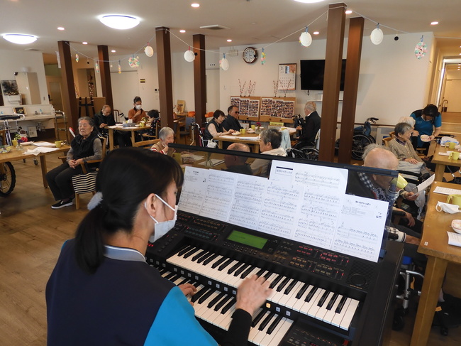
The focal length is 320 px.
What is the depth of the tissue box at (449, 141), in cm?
496.0
